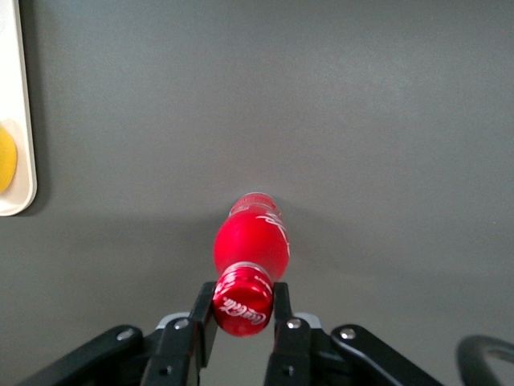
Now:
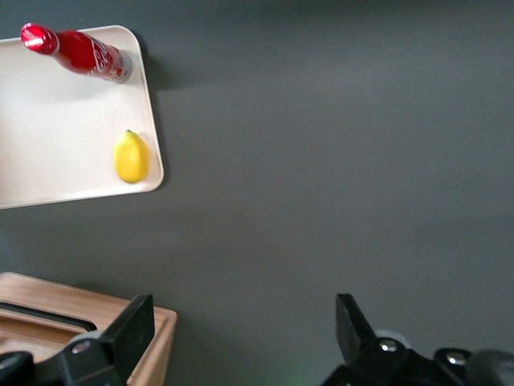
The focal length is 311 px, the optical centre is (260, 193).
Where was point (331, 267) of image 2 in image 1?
out of view
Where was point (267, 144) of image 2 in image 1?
[219, 163]
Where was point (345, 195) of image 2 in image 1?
[348, 269]
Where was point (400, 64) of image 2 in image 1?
[467, 52]
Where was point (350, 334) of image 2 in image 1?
on the gripper
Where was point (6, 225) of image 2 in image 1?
out of view
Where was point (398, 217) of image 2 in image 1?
[437, 318]
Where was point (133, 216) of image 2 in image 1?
out of view
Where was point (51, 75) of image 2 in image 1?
out of view
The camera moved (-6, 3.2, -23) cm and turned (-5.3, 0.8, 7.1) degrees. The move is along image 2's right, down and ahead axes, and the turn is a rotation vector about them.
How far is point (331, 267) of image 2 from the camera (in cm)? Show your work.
Match in image 1: out of view, so can't triangulate
Estimated depth ≈ 57.5 cm
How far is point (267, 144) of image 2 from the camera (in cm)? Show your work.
Match in image 1: (219, 163)
Lens distortion: small
With the camera's turn undone = (219, 163) rotated by (5.3, -0.8, -7.1) degrees = (209, 139)
Shift in x = 209 − 267 = -58 px
Pixels from centre = 209 − 260 = -51 px
Depth = (focal length × move right − pixels from centre × move ahead) ÷ shift = (311 × (-6) − (-51) × (-23)) ÷ (-58) = (-1866 − 1173) ÷ (-58) = -3039 ÷ (-58) = 52.4 cm
